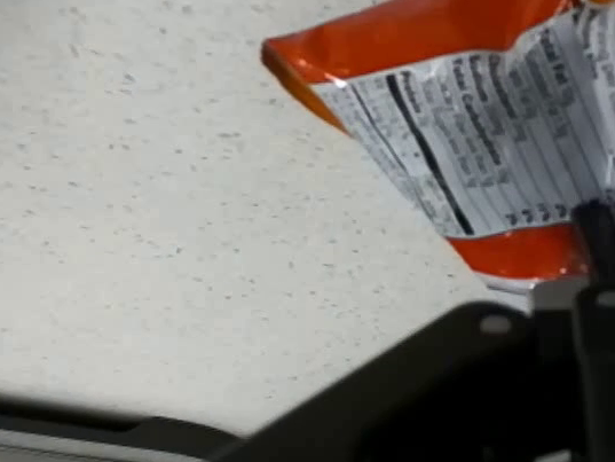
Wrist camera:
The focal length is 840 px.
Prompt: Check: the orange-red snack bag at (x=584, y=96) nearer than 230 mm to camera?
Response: Yes.

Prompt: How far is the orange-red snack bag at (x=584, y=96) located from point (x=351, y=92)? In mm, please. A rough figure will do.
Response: Straight-line distance, the orange-red snack bag at (x=584, y=96) to point (x=351, y=92): 45 mm.

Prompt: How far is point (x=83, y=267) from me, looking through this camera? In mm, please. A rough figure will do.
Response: Looking through the camera, point (x=83, y=267) is about 382 mm away.

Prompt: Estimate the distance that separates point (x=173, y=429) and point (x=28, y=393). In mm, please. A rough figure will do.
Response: Measured point to point, point (x=173, y=429) and point (x=28, y=393) are 77 mm apart.

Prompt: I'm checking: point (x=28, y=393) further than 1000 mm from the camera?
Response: No.

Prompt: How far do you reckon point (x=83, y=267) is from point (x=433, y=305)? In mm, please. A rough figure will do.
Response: The 3D distance between point (x=83, y=267) and point (x=433, y=305) comes to 154 mm.

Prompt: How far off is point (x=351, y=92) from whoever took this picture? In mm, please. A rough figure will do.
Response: The range from the camera to point (x=351, y=92) is 161 mm.

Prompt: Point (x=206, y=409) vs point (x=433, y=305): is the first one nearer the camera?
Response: No.

